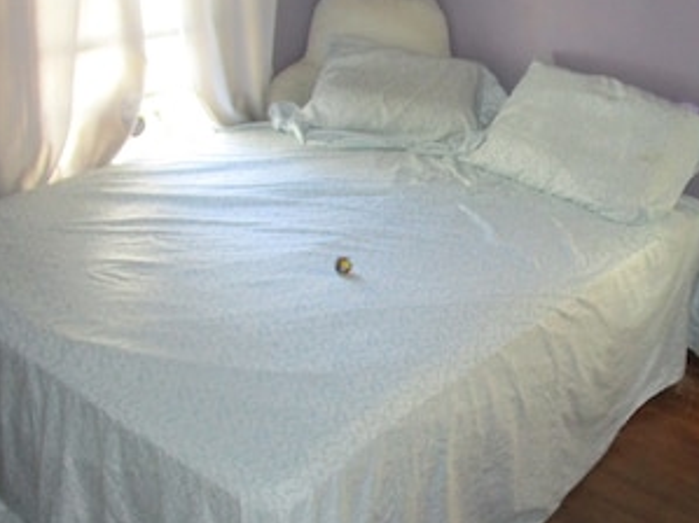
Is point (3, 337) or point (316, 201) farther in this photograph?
point (316, 201)

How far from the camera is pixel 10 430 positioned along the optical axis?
220 centimetres

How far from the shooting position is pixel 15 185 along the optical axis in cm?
275

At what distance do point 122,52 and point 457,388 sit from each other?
1453mm

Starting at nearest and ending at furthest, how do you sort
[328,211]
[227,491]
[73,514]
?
[227,491] < [73,514] < [328,211]

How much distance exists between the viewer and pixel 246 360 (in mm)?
2011

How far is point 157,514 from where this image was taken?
1.87 m

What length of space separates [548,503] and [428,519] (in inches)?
20.7

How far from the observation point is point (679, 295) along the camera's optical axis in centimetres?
285

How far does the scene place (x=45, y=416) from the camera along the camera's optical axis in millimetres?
2052

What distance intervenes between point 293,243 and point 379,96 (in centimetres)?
84

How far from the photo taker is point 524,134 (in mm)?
2942

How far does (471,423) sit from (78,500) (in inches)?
31.1

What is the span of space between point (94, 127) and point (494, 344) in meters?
1.38

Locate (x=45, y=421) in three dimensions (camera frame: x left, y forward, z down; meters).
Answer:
(0.58, 2.05, 0.31)

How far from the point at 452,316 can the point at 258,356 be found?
442mm

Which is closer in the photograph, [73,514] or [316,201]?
[73,514]

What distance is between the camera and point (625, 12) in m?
3.06

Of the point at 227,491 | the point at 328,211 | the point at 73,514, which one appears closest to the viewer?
the point at 227,491

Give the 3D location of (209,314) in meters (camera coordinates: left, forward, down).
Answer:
(0.29, 2.17, 0.11)

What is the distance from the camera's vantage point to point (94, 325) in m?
2.11

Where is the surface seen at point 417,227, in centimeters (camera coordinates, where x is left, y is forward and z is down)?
(-18, 260, -9)

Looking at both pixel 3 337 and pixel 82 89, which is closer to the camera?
pixel 3 337
